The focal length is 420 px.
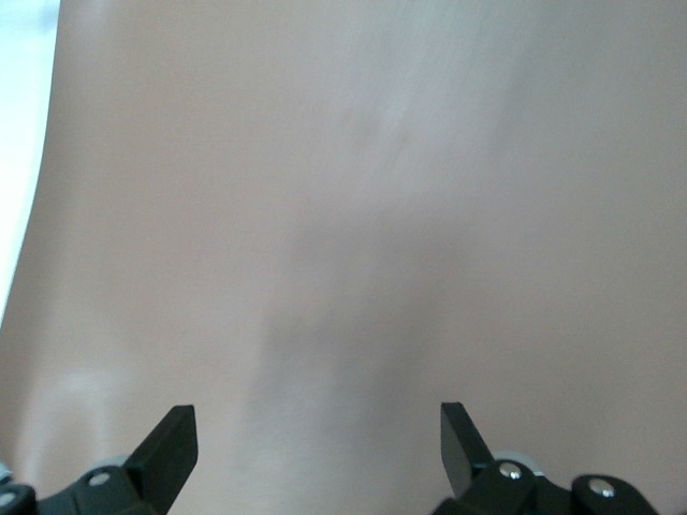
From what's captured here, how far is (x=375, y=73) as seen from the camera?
313 mm

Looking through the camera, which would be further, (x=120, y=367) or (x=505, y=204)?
(x=120, y=367)

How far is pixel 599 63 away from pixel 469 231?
0.490ft

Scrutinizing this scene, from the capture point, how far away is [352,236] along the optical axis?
0.338 metres

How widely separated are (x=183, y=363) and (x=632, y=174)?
0.401 m

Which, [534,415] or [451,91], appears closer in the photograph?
[451,91]

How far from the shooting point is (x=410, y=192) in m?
0.327

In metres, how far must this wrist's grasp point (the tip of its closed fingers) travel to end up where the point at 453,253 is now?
0.204

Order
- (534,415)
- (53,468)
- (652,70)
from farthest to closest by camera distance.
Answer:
(53,468) > (534,415) > (652,70)

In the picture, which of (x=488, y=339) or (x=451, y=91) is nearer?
(x=451, y=91)

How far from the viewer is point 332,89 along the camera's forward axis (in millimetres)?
319

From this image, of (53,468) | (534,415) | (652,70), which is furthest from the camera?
(53,468)

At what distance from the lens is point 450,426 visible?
0.134 meters

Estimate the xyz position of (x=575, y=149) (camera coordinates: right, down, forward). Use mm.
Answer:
(172, -82, 308)

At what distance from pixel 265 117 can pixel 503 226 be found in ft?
0.677

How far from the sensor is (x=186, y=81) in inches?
12.96

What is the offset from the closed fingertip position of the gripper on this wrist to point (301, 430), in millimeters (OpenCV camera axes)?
(-30, 96, 211)

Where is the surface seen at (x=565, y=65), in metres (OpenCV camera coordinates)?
(0.159, -0.140, 0.299)

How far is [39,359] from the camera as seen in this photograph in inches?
14.33

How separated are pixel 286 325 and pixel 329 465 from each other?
0.138 m

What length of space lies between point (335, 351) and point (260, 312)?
73mm

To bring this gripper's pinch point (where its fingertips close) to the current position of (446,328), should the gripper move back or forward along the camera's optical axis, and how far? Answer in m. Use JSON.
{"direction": "forward", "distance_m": 0.180}

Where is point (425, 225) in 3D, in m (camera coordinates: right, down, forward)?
(0.063, -0.026, 0.330)

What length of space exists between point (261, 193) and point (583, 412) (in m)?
0.324

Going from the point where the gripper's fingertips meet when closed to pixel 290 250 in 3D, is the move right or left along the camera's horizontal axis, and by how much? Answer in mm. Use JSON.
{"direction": "left", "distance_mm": 36}

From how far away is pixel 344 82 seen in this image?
31.7cm

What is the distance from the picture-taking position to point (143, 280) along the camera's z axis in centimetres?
36.4
